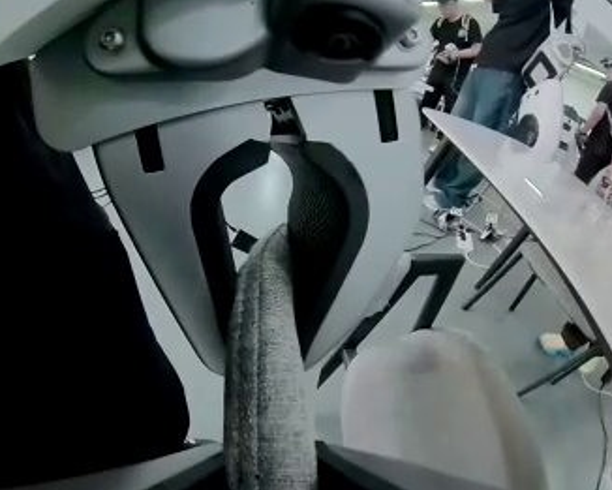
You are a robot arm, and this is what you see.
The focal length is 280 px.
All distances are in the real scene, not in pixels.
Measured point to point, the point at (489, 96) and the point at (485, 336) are 133.2 centimeters apart.
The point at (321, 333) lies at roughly 12.7 centimeters from the camera.
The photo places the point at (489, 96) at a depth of 146.1 centimeters.
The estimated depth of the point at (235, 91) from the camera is 11.6 centimeters.
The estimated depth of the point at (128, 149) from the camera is 10.8 centimeters.
